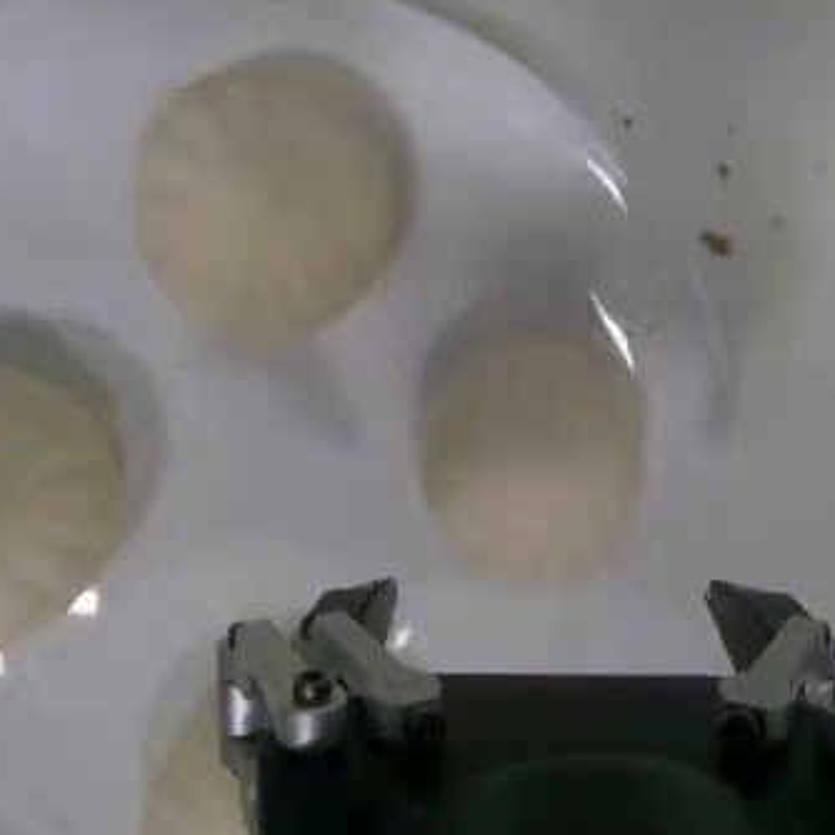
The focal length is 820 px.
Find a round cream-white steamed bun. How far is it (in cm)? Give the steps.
Location: (271, 171)
Endpoints: (138, 251), (401, 146)
Apparent span = sqrt((401 - 138)**2 + (251 - 146)**2) = 283 px
Actual span ~ 8.7 cm
Distance = focal length * actual span / apparent span = 820 * 8.7 / 283 = 25.2 cm
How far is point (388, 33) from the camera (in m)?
0.262
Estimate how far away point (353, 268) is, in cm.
26.6
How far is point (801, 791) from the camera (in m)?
0.138
